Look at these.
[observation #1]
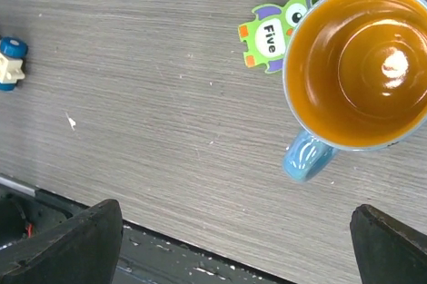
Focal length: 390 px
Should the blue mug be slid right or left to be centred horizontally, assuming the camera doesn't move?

left

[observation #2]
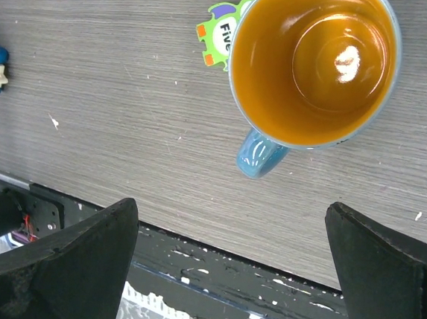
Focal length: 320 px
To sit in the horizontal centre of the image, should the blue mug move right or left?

left

